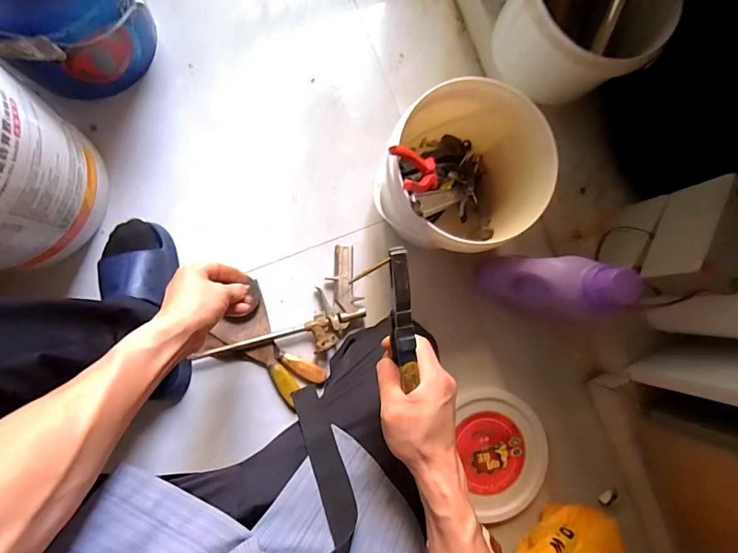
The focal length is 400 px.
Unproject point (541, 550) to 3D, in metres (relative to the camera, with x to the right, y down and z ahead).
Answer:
(0.235, 0.374, 0.554)

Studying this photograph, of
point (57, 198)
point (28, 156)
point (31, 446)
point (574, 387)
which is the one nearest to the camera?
point (31, 446)

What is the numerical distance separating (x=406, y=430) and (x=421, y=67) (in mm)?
659

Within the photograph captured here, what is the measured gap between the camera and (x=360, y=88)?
741 millimetres

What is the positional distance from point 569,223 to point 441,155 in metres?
0.255

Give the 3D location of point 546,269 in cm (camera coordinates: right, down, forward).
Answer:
(25.3, -0.9, 58.1)

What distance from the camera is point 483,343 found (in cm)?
71.7

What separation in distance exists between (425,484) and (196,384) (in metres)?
0.460

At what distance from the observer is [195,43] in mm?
709

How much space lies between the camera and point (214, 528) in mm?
345

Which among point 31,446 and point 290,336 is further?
point 290,336

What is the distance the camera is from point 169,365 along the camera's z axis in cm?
39.9

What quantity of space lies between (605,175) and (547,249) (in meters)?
0.155

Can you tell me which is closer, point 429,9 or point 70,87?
point 70,87

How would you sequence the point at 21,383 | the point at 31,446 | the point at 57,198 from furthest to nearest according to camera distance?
the point at 57,198 > the point at 21,383 > the point at 31,446

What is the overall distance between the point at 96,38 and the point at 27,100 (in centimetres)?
14.1

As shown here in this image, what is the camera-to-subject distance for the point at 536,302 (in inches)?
24.58

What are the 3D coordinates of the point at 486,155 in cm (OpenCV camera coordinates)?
(20.1, -20.7, 69.5)

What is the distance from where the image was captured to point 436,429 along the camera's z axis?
1.185ft

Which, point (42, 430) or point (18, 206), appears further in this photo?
point (18, 206)

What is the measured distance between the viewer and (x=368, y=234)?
0.728 m

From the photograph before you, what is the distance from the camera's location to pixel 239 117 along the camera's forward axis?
722 mm

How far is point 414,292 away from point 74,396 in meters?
0.519
